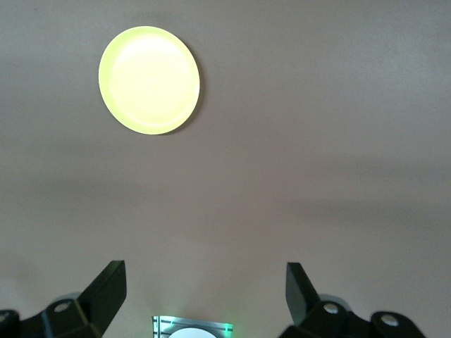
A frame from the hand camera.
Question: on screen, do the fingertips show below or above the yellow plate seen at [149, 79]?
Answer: below

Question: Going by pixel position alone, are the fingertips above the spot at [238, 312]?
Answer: yes

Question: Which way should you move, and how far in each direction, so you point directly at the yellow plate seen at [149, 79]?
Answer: left 5.0 inches, up 7.3 inches

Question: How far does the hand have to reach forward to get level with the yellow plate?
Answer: 14.1 inches

